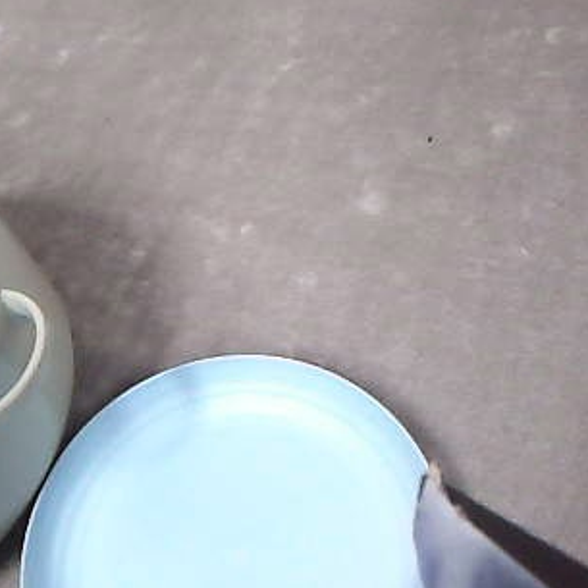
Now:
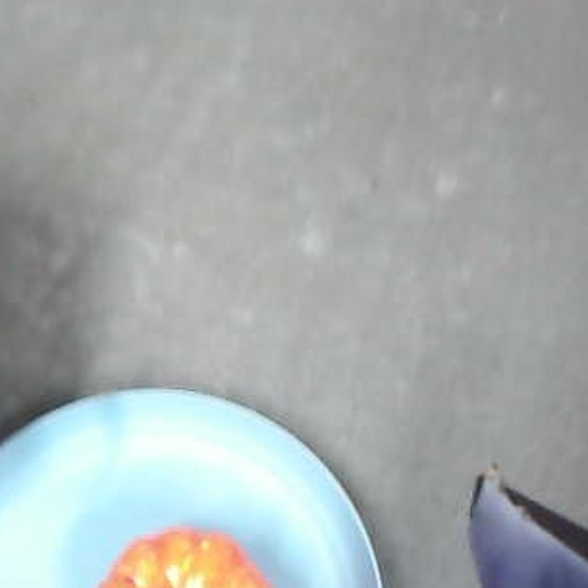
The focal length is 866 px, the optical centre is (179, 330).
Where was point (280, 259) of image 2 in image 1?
[340, 223]
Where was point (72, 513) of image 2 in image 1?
[160, 474]
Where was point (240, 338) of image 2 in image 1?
[305, 301]
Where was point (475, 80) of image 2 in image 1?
[527, 22]
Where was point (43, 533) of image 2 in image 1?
[136, 493]
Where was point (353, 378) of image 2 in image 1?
[417, 324]
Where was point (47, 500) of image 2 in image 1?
[137, 464]
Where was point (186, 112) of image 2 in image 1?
[245, 103]
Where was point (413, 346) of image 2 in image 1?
[475, 286]
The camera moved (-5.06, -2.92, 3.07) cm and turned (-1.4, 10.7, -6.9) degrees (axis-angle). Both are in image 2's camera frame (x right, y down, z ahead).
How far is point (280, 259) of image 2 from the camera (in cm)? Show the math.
Same point in image 1: (340, 223)
Lens distortion: small
Without the rotation = (340, 223) rotated by (1.4, -10.7, 6.9) degrees = (190, 214)
Shift in x = 190 - 280 = -90 px
Pixels from centre = 190 - 179 = 11 px
Depth = (focal length * move right - pixels from centre * move ahead) / shift = (866 * (-5.06) - 11 * 3.07) / (-90) = (-4381.96 - 33.77) / (-90) = -4415.73 / (-90) = 49.1 cm
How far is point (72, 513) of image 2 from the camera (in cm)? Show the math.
Same point in image 1: (160, 474)
Lens distortion: small
Without the rotation = (160, 474) rotated by (1.4, -10.7, 6.9) degrees = (-20, 442)
Shift in x = -20 - 72 = -92 px
Pixels from centre = -20 - 179 = -199 px
Depth = (focal length * move right - pixels from centre * move ahead) / shift = (866 * (-5.06) - (-199) * 3.07) / (-92) = (-4381.96 - (-610.93)) / (-92) = -3771.03 / (-92) = 41.0 cm
